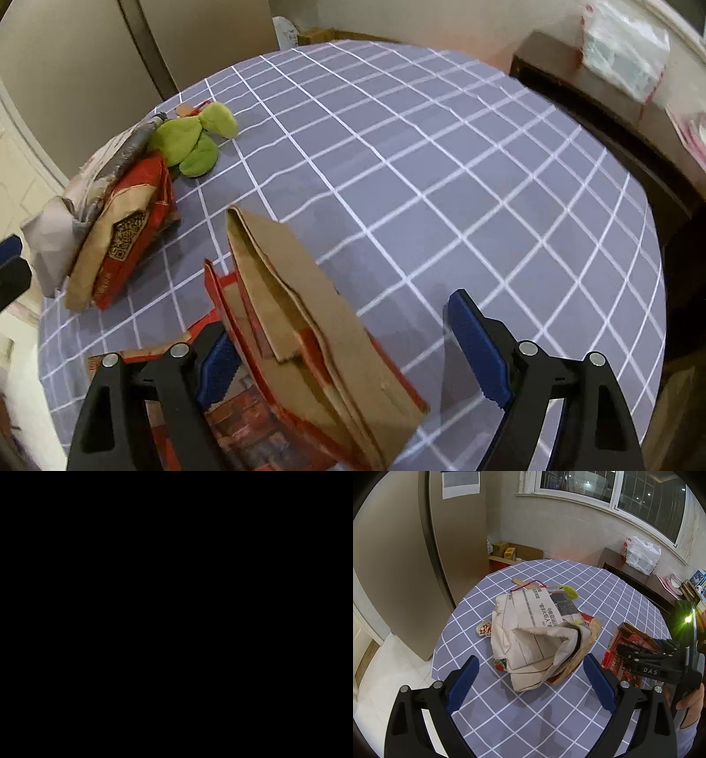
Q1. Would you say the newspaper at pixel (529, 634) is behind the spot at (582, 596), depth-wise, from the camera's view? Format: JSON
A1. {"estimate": false}

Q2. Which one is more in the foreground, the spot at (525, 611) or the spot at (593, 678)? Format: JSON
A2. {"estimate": "spot at (593, 678)"}

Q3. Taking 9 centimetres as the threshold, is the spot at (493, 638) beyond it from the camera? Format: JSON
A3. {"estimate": true}

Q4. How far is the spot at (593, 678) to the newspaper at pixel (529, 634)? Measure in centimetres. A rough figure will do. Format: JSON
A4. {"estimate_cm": 8}

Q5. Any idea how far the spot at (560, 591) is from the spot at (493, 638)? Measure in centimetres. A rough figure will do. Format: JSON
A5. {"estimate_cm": 12}

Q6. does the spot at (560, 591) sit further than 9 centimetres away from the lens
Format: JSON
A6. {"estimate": true}

